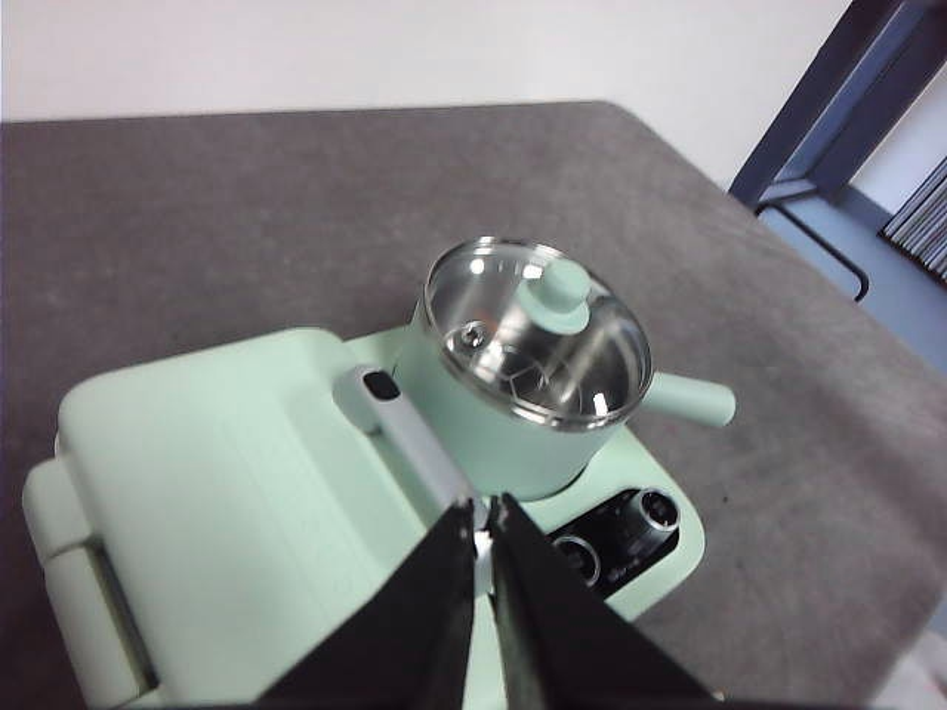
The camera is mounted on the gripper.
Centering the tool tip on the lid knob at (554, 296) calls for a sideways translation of 4.0 centimeters to the right.
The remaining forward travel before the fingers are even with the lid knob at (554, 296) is 28.1 centimeters.
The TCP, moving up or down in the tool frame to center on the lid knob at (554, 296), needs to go 3.5 centimeters down.
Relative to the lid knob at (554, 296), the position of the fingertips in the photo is lower.
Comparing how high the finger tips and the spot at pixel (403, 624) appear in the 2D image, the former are higher.
